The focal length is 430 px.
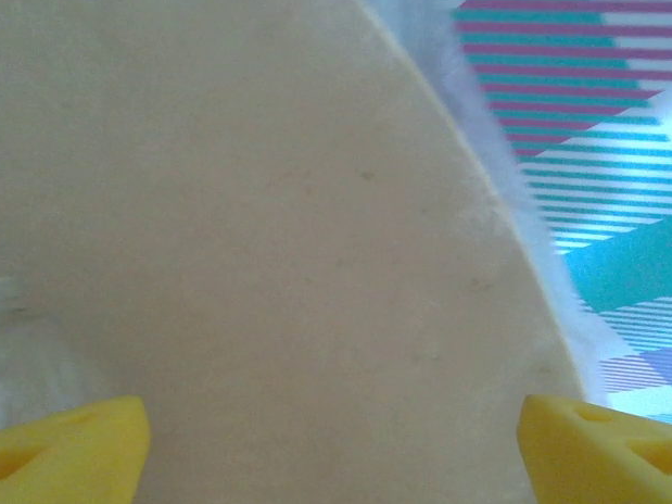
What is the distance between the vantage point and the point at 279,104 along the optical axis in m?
0.127

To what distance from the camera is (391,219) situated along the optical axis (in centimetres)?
13.8

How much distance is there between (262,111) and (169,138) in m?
0.033

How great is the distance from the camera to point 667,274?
0.281 m

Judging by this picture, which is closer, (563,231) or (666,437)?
(666,437)

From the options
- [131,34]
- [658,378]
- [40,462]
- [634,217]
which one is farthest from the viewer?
[658,378]

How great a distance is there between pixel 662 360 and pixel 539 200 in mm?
254

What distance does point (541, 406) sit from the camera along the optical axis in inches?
3.35

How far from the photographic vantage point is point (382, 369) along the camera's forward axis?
15.2 cm

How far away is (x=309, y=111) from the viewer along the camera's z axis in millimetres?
127

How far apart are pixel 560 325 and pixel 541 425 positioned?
0.156 ft

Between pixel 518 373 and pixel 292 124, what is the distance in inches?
3.99

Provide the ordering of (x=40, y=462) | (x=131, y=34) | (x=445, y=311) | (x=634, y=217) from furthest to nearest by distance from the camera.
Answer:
1. (x=634, y=217)
2. (x=445, y=311)
3. (x=131, y=34)
4. (x=40, y=462)

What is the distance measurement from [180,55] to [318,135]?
45mm

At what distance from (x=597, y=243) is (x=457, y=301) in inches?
7.11

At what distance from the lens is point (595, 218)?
248mm

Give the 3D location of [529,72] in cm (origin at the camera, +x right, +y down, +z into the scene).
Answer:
(8.3, -7.7, 18.3)

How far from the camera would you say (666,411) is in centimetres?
47.3

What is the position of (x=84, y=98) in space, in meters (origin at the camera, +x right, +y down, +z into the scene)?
(-0.077, -0.047, 0.128)

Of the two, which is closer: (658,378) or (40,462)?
(40,462)

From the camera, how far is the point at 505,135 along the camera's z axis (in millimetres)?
210

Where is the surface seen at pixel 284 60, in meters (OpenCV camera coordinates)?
(-0.014, -0.053, 0.117)

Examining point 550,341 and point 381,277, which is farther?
point 381,277
